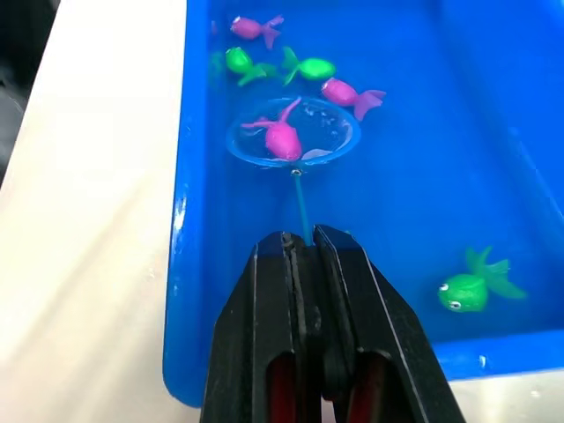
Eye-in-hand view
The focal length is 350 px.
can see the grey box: NO
